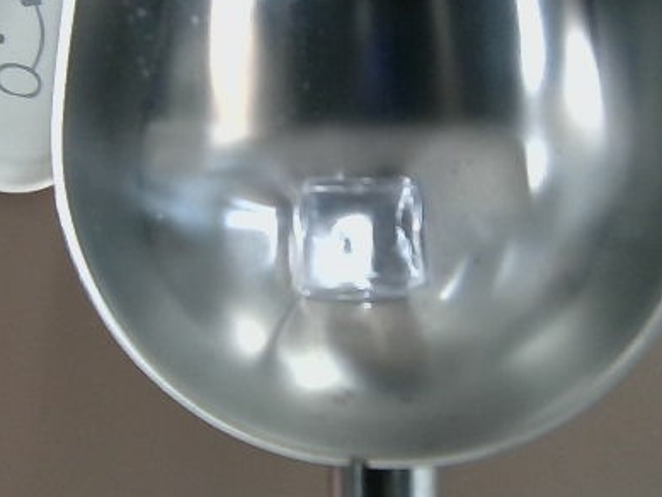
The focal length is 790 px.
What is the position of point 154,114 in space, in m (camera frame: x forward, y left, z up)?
(0.126, 0.029, 0.022)

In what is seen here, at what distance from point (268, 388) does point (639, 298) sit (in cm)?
6.1

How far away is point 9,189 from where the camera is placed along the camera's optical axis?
30.2 cm

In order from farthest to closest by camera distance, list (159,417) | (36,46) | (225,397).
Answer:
(159,417)
(36,46)
(225,397)

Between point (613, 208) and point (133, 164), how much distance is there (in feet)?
0.260

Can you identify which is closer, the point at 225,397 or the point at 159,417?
the point at 225,397

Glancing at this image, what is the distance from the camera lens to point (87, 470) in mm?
318

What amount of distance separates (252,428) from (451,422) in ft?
0.097

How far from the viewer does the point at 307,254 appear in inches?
5.02

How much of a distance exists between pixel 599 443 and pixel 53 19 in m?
0.262

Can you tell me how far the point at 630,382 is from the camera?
0.993ft

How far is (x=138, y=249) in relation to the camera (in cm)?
12.3

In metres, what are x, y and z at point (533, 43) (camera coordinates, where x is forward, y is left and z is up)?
(0.132, -0.034, 0.035)

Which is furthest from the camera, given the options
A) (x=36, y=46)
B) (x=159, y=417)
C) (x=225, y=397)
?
(x=159, y=417)

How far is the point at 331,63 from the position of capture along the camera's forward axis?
0.131 meters

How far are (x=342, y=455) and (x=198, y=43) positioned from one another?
0.069 meters

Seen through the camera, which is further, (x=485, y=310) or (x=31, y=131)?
(x=31, y=131)

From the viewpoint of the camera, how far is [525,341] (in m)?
0.129

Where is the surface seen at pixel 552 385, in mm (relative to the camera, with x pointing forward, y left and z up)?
(125, -34, -21)

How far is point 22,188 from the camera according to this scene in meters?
0.302

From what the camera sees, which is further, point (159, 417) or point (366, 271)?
point (159, 417)

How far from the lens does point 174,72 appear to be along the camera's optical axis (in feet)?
0.418
